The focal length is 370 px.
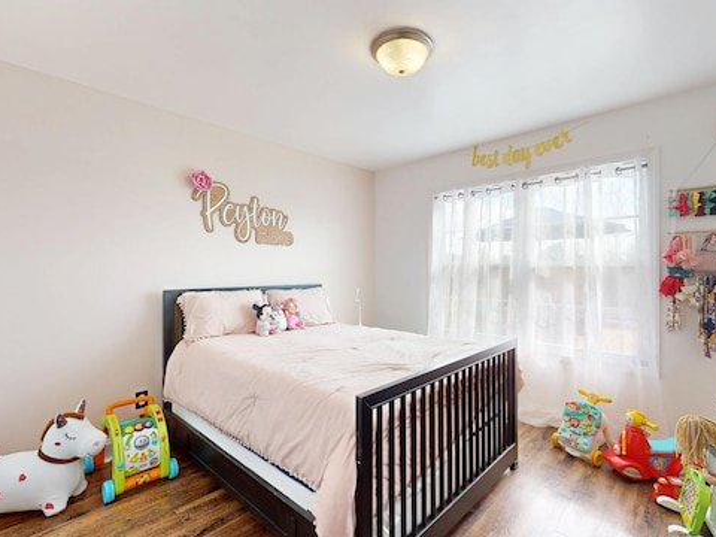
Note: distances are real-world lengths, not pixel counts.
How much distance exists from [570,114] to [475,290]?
1.58 meters

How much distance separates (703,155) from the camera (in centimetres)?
219

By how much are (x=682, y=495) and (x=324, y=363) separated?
185 cm

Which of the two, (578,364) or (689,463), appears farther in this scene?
(578,364)

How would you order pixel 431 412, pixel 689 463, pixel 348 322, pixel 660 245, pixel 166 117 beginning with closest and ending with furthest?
pixel 431 412 < pixel 689 463 < pixel 660 245 < pixel 166 117 < pixel 348 322

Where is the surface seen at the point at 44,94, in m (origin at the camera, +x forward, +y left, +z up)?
(2.31, 1.88, 1.04)

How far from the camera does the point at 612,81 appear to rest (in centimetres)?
215

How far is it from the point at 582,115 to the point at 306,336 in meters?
2.61

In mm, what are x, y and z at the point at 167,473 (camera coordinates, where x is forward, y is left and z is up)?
(2180, 1091, -1186)

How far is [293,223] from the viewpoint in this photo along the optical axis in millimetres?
3556

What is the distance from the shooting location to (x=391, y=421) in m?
1.35

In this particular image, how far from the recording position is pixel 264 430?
169 cm

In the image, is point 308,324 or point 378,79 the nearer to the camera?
point 378,79

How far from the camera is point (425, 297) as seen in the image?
3733mm

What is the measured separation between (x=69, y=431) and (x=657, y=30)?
11.7ft

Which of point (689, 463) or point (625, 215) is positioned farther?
point (625, 215)

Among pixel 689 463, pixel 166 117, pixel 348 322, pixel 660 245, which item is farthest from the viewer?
pixel 348 322

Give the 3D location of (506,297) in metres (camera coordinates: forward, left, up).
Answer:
(3.11, -1.30, -0.25)

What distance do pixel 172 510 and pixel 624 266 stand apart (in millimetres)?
3131

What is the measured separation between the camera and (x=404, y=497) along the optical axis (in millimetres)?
1397

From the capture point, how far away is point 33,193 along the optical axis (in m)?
2.28

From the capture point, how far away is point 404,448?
55.5 inches

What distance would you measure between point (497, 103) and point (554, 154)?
0.73 m
